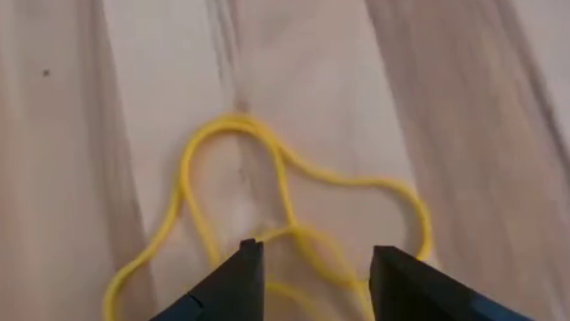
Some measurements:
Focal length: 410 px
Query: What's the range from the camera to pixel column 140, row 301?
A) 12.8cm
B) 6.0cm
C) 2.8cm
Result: A
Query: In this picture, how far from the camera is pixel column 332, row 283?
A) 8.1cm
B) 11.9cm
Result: B
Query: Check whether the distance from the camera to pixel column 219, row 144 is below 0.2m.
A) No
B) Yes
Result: B
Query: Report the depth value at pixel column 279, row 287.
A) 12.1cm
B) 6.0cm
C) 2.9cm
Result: A
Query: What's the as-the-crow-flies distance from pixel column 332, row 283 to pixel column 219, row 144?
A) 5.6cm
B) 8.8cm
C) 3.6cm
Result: A
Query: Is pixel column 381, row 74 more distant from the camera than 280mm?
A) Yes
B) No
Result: B
